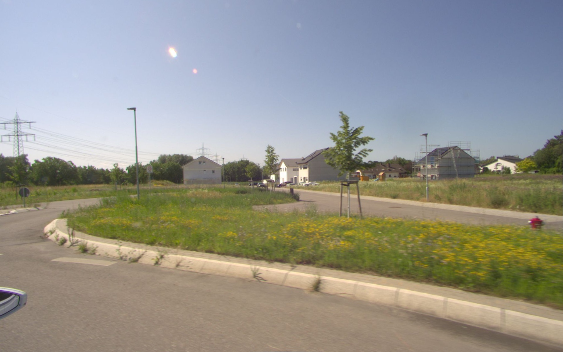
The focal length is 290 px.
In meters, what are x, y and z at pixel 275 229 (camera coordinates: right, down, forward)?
(-0.14, 1.11, 6.95)

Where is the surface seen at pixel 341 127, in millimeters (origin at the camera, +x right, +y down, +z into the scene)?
(2295, -2012, 11093)

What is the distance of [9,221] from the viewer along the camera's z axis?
37.7 feet

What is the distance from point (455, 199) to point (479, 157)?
68.3m

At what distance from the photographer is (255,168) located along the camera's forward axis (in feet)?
127

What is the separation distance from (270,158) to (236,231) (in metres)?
19.2

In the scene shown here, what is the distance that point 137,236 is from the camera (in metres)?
6.48

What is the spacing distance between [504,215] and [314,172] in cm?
5384

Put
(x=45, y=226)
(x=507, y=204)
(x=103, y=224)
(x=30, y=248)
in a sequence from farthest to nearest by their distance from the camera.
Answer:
(x=507, y=204) → (x=45, y=226) → (x=103, y=224) → (x=30, y=248)

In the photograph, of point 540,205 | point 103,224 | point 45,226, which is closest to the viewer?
point 103,224

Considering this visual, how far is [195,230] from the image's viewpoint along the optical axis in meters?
6.29

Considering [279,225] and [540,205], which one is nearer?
[279,225]

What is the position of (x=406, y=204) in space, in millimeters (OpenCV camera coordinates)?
(9410, 1658, 21796)

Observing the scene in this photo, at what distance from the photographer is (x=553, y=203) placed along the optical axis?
47.5 feet

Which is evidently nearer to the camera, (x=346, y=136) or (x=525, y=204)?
(x=346, y=136)

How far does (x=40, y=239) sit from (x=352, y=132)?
10332mm

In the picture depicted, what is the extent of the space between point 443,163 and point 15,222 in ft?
266

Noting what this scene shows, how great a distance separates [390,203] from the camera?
2312 cm

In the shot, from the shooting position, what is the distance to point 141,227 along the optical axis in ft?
22.0

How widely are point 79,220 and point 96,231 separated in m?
1.56

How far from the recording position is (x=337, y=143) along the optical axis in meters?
11.7

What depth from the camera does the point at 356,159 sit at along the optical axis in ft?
36.1

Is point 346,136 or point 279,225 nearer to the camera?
point 279,225
